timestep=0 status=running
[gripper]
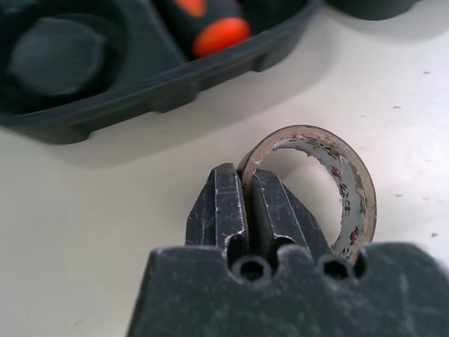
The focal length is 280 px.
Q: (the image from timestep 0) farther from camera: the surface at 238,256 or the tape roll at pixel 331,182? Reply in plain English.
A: Looks like the tape roll at pixel 331,182.
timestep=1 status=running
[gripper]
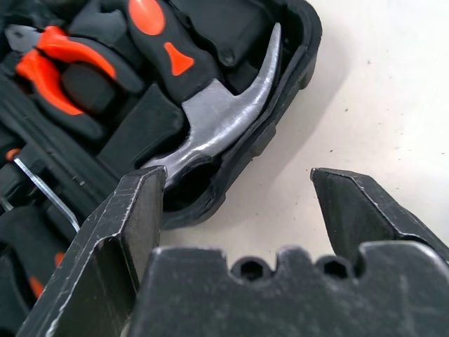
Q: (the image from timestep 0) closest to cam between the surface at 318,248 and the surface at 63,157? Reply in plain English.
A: The surface at 318,248, by the look of it.
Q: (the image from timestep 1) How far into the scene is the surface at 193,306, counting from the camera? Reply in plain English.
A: Somewhere near 4 cm.
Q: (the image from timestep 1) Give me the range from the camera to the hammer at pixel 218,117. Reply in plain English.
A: Approximately 14 cm.
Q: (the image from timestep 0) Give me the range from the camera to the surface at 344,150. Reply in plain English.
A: Around 9 cm.
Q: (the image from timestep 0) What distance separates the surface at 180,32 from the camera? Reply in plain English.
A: 11 cm, roughly.
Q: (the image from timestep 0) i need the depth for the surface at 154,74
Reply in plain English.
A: Around 11 cm.
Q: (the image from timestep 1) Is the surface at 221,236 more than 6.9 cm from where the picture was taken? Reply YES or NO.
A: YES
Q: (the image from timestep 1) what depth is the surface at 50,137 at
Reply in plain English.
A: 17 cm or so.
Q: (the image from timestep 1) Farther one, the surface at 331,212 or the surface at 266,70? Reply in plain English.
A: My answer is the surface at 266,70.
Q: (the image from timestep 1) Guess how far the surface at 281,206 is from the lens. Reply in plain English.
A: Roughly 14 cm.
